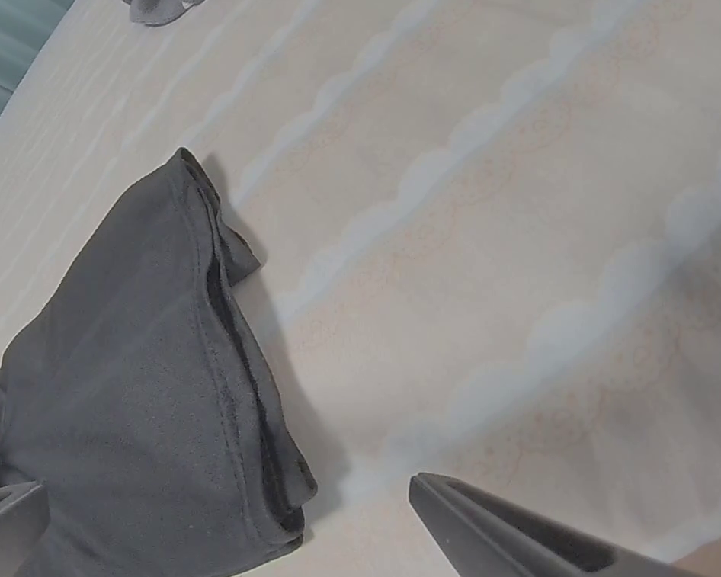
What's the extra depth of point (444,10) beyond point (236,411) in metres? 0.030 m.
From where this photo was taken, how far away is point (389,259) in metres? 0.154 m.
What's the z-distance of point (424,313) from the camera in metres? 0.142 m.
